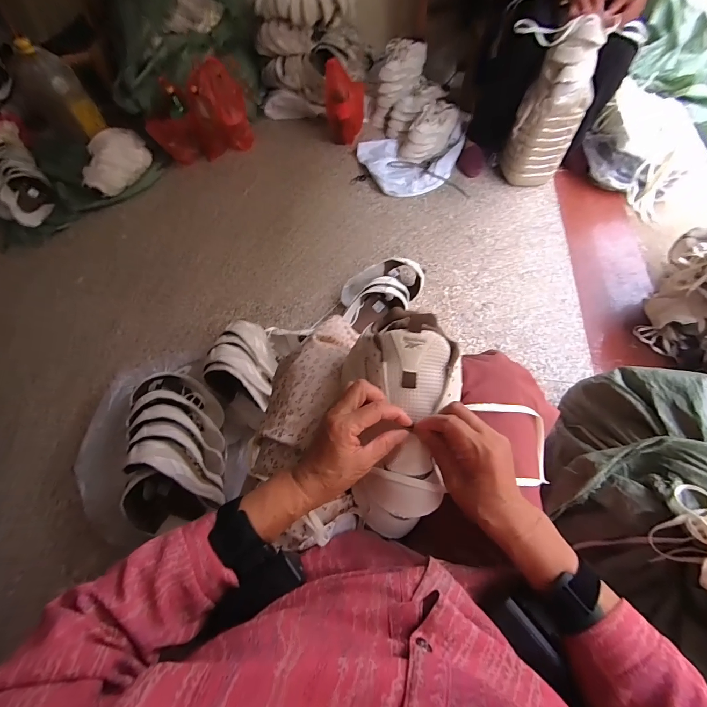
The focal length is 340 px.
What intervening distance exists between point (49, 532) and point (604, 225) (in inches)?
73.78

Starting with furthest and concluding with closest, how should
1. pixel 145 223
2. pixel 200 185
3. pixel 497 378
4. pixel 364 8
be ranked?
1. pixel 364 8
2. pixel 200 185
3. pixel 145 223
4. pixel 497 378

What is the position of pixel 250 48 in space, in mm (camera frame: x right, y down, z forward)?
(-458, -1357, 1531)

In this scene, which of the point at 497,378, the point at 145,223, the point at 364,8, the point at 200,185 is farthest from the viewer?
the point at 364,8

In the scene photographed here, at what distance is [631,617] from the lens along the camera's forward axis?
269mm

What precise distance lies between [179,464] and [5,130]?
1575 millimetres

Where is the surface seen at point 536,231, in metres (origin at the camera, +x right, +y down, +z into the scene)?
(0.615, -0.408, 1.152)

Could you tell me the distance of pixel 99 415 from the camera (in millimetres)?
812

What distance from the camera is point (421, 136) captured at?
1.32m

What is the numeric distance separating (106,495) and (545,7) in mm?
1752

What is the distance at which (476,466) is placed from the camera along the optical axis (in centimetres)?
30.4

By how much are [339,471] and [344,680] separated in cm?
15.7

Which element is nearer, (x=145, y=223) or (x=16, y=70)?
(x=145, y=223)

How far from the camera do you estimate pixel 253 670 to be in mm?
184

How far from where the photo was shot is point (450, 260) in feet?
3.65

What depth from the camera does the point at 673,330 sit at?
86.3 cm

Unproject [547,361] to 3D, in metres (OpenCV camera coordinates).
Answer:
(0.516, 0.022, 0.917)

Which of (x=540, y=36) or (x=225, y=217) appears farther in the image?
(x=225, y=217)

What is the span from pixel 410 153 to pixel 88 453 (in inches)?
56.74

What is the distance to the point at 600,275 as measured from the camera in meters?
1.13

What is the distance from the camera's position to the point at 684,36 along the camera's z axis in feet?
4.36

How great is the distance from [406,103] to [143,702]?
1758mm

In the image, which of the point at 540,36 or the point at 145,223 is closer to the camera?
the point at 540,36
